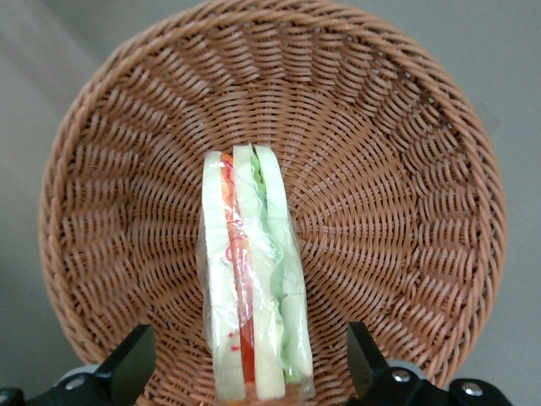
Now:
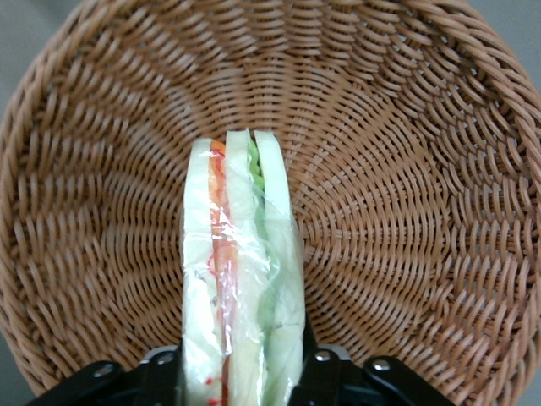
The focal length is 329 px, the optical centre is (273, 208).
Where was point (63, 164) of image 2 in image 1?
[100, 170]
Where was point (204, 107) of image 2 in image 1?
[215, 124]
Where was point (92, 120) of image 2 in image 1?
[124, 134]
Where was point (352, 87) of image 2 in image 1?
[337, 108]
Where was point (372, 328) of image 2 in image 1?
[353, 308]
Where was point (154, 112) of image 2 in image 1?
[173, 126]
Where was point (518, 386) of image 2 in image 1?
[464, 349]
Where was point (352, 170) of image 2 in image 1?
[336, 176]
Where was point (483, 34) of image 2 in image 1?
[436, 73]
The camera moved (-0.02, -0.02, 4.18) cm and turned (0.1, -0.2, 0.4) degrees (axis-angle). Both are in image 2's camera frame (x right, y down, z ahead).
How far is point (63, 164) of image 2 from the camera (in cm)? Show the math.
Match in image 1: (100, 170)
Lens distortion: small
With the camera's turn undone = (100, 170) rotated by (-0.1, 0.2, -0.4) degrees = (101, 172)
Disparity in x = 101 - 63 = 38 px
Pixels from centre = 101 - 273 = -172 px
Depth = (focal length * move right - pixels from centre * move ahead) / disparity = (329 * (-0.02) - (-172) * 4.18) / 38 = (-6.58 - (-718.96)) / 38 = 712.38 / 38 = 18.7 cm
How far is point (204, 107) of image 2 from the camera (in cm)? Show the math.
Match in image 1: (215, 124)
Lens distortion: small
With the camera's turn undone = (215, 124) rotated by (-0.1, 0.2, -0.4) degrees = (216, 125)
Disparity in y = 125 - 107 = 18 px
Pixels from centre = 125 - 208 = -83 px
Depth = (focal length * move down - pixels from centre * move ahead) / disparity = (329 * (-0.02) - (-83) * 4.18) / 18 = (-6.58 - (-346.94)) / 18 = 340.36 / 18 = 18.9 cm
